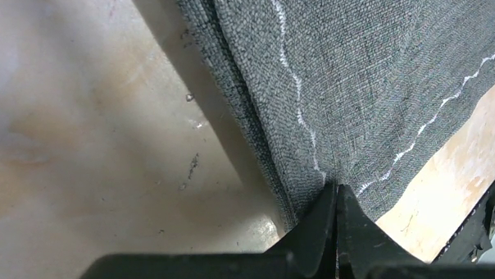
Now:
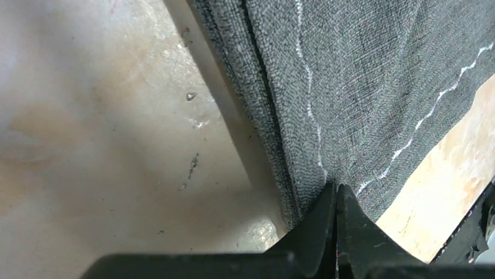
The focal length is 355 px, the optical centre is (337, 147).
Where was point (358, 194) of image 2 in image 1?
[359, 195]
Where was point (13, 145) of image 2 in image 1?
[14, 147]
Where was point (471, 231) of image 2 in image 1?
[475, 230]
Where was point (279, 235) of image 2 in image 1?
[279, 235]
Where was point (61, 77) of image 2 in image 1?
[60, 79]
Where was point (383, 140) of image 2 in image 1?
[384, 143]
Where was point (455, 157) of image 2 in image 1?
[458, 156]
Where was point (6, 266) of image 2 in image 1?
[8, 264]
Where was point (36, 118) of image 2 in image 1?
[36, 120]
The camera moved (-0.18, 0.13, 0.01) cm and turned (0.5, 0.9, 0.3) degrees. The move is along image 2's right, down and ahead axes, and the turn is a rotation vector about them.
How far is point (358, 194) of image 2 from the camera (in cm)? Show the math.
Match in image 1: (359, 195)
Lens distortion: small
With the camera's turn undone = (359, 195) rotated by (-0.5, -0.9, -0.3) degrees = (354, 198)
Parallax in x = 354 − 358 = -4 px, too small to triangulate
Depth ≈ 16.0 cm
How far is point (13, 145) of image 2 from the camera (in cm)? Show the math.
Match in image 1: (14, 147)
Lens distortion: too large to triangulate
Depth ≈ 6.9 cm
